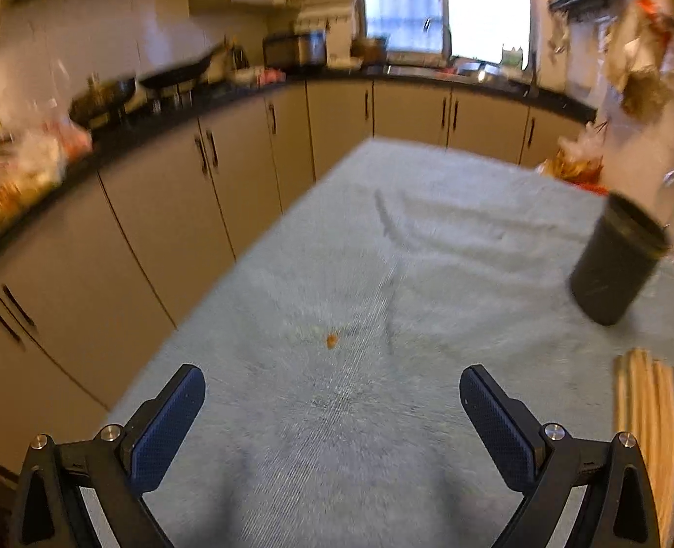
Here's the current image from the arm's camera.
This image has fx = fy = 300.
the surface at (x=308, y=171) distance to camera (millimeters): 1601
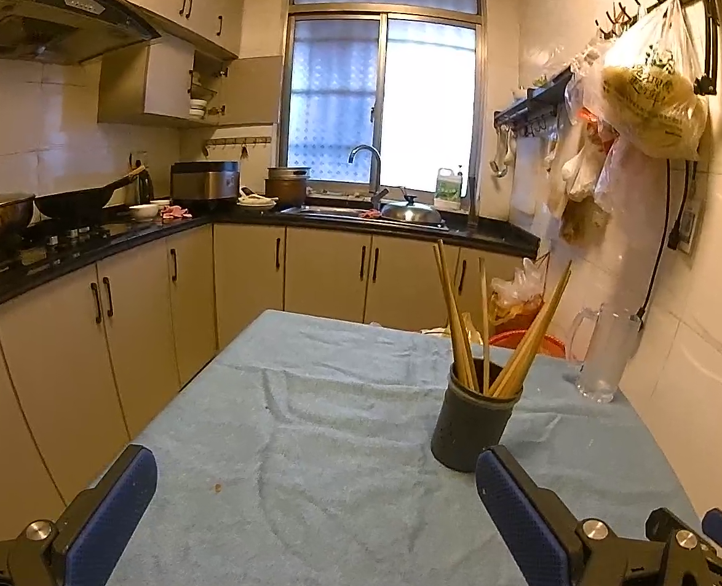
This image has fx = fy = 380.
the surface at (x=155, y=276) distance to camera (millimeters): 1216
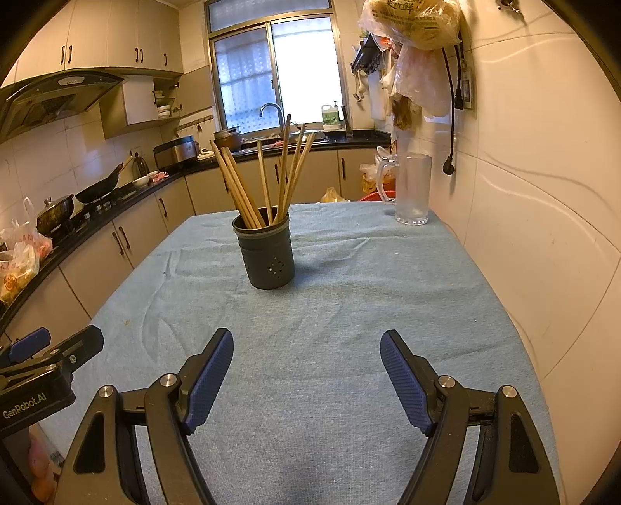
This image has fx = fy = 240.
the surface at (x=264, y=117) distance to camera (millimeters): 1787
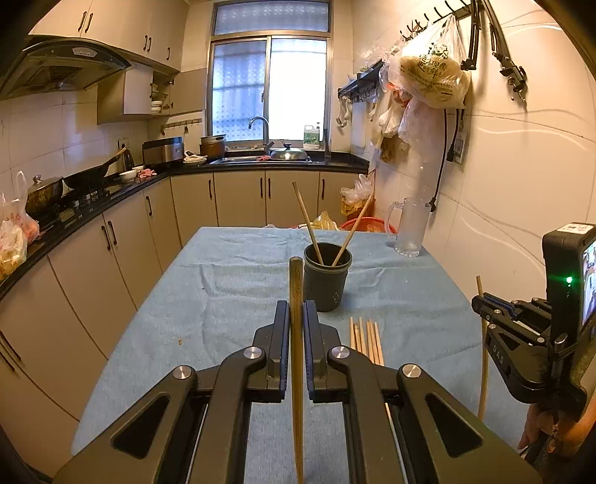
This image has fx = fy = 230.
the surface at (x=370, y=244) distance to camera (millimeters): 634
